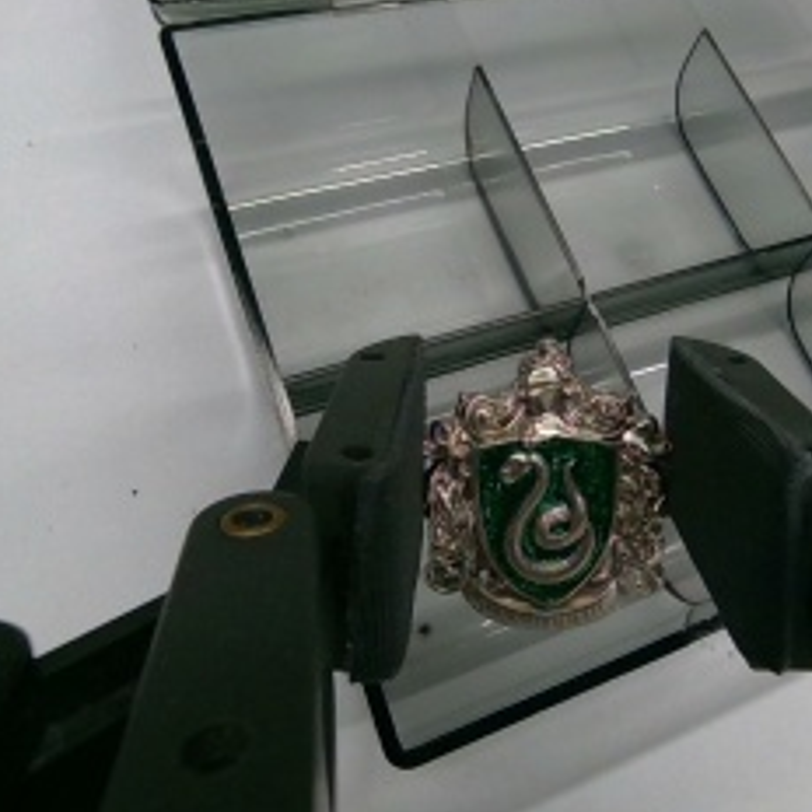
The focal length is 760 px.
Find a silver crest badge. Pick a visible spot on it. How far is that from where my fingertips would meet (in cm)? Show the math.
Where the fingertips would meet: at (561, 409), depth: about 11.2 cm
Silver crest badge: at (540, 488), depth: about 9.2 cm
Ahead = object depth - fingertip depth = 9.2 - 11.2 = -2.0 cm
Right of the fingertips: about -0.4 cm
Down from the fingertips: about 0.9 cm
Distance = sqrt(ahead^2 + right^2 + down^2) = sqrt((-2.0)^2 + (-0.4)^2 + 0.9^2) = 2.2 cm
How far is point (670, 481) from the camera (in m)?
0.098
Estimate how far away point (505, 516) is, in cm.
9.2
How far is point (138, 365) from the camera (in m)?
0.150
